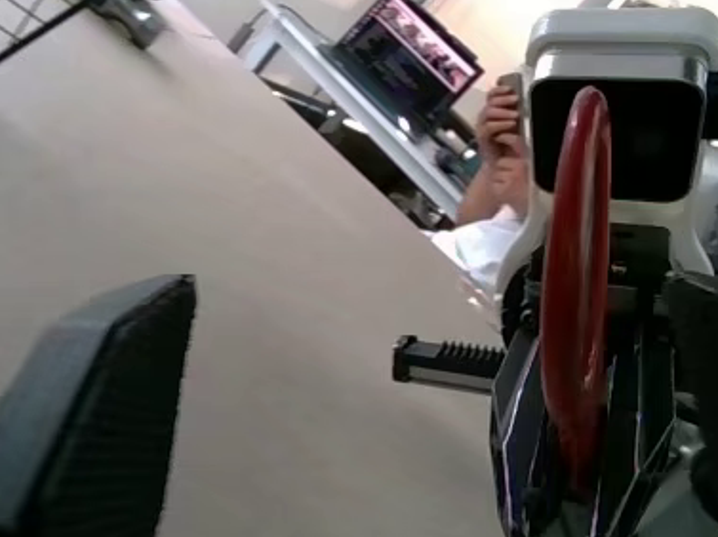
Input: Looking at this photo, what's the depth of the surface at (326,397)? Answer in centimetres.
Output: 32.1 cm
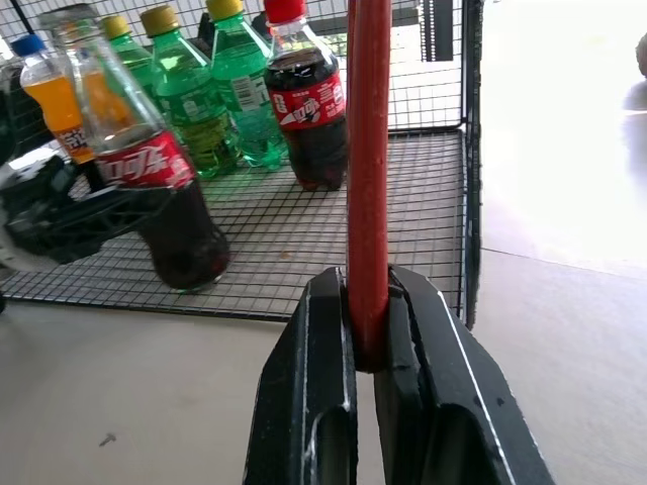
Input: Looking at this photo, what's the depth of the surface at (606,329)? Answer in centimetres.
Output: 21.0 cm
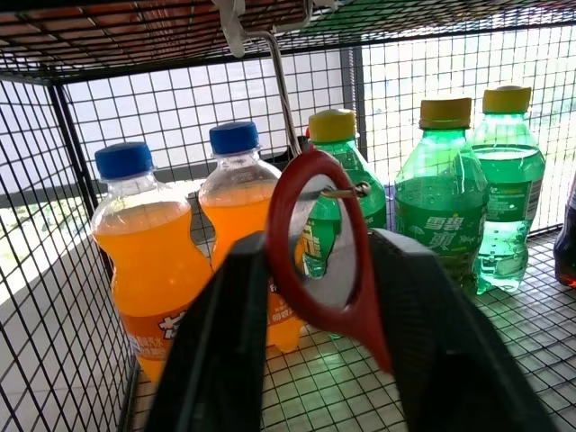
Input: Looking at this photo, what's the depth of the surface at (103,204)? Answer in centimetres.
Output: 20.3 cm
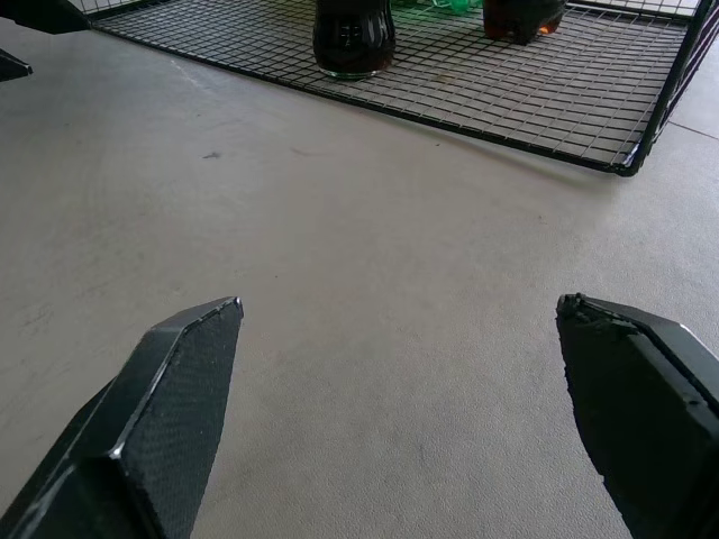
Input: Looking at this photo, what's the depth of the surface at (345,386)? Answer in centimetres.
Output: 13.6 cm
